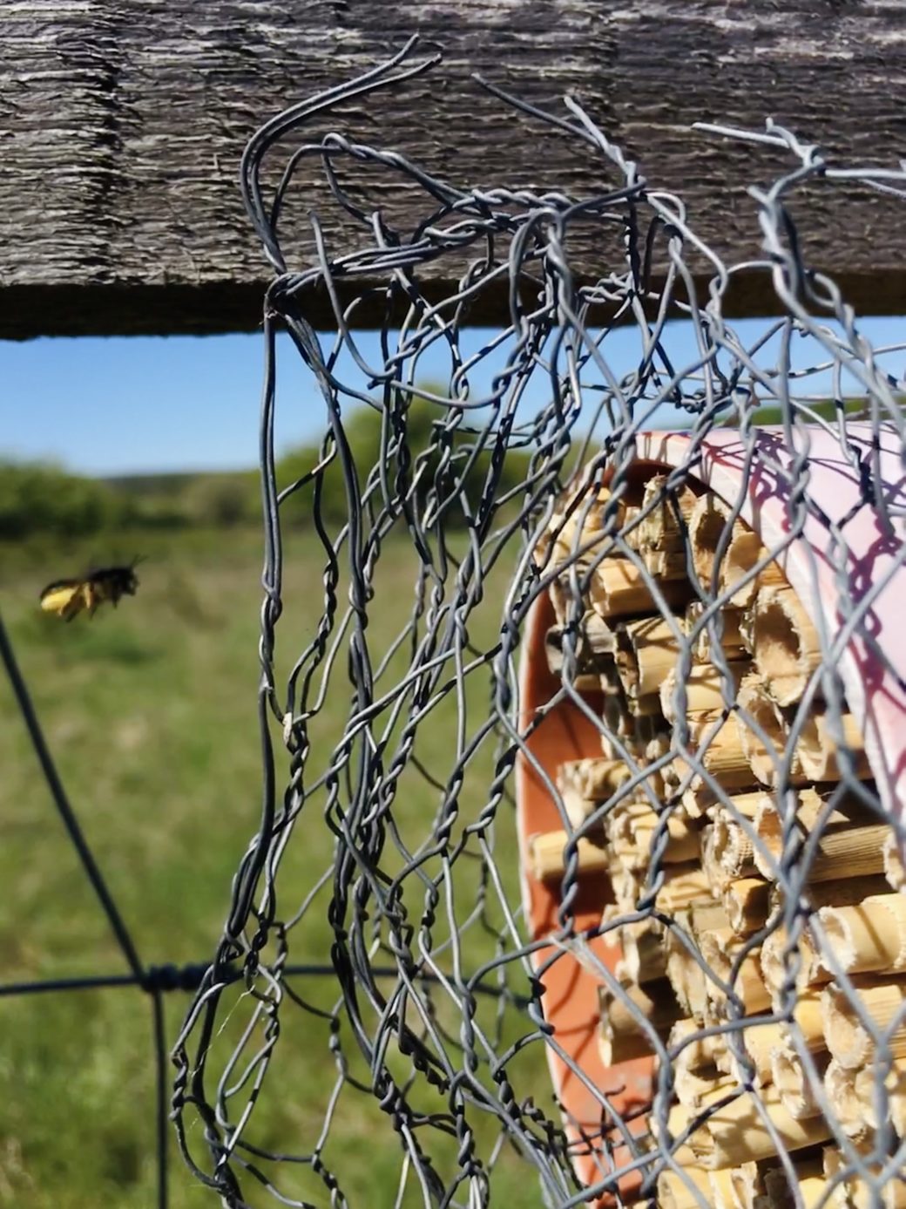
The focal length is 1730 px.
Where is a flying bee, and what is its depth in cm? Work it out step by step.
Location: (90, 590)
Edges: (41, 606), (137, 575)
Span in the image = sqrt((137 - 41)^2 + (606 - 575)^2) = 101 px
Actual span ≈ 1.3 cm
Distance from the camera = focal length * actual span / span in the image = 1730 * 1.3 / 101 = 22.3 cm
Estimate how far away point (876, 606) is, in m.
0.136
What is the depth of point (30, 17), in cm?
16.9
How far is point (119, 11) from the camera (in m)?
0.170
